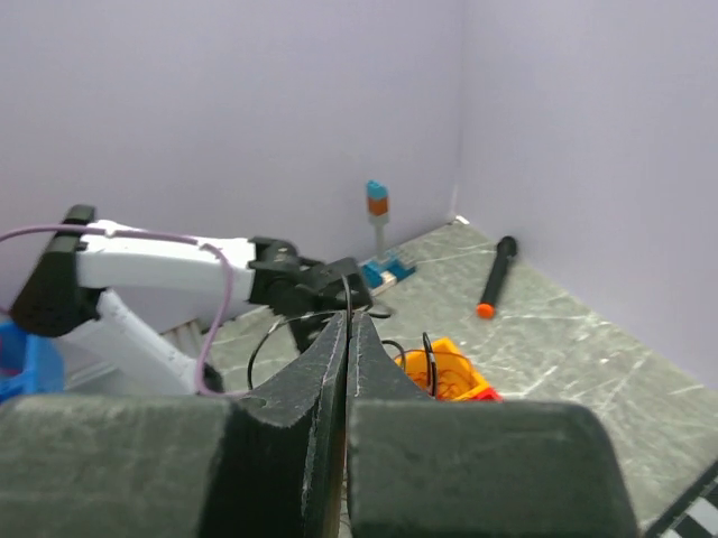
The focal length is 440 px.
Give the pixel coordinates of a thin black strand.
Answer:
[348, 300]

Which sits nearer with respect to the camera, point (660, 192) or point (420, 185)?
point (660, 192)

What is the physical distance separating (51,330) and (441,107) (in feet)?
2.789

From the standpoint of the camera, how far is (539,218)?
0.940m

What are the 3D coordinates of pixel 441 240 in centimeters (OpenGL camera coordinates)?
(18.5, 6.5, -110.4)

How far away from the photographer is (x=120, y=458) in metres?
0.031

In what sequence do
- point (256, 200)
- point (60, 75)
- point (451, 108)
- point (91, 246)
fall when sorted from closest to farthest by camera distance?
point (91, 246) < point (60, 75) < point (256, 200) < point (451, 108)

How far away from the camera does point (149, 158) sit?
730mm

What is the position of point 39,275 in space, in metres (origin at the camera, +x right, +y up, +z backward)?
(-0.337, -0.009, -0.449)

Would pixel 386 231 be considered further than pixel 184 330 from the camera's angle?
Yes

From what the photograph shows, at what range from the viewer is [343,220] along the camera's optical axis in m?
1.023

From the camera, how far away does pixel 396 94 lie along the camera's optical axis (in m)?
0.921

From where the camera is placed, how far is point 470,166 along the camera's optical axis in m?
1.078

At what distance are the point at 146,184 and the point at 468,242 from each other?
71.9 cm

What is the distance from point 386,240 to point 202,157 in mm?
508

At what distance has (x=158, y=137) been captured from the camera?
0.719m

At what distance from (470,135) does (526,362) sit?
1.771 ft

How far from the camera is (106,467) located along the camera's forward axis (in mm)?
31
